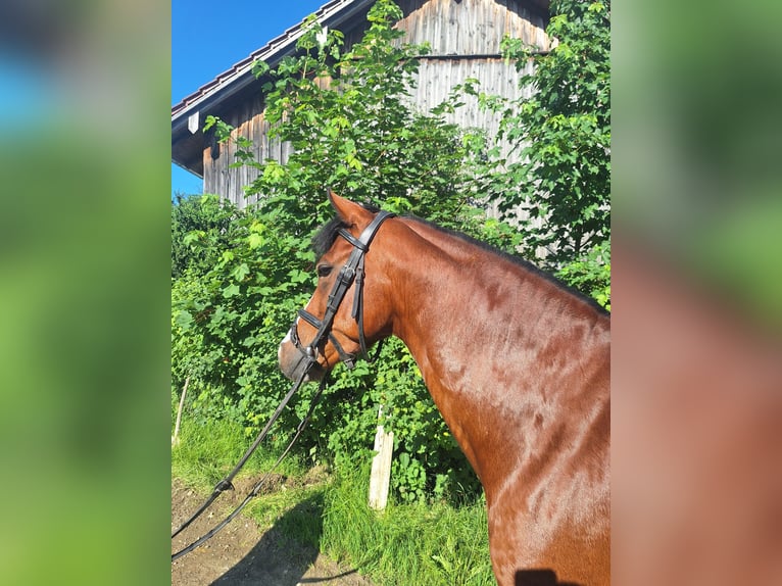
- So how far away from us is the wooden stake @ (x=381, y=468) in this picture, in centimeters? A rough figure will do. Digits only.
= 234
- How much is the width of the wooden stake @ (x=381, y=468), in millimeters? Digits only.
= 79
